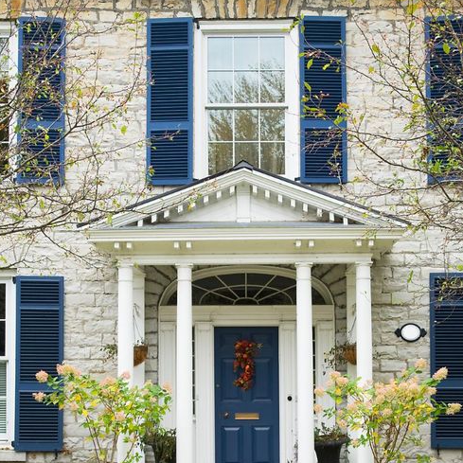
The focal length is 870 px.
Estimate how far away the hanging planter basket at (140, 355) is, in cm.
1027.3
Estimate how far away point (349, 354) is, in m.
10.430
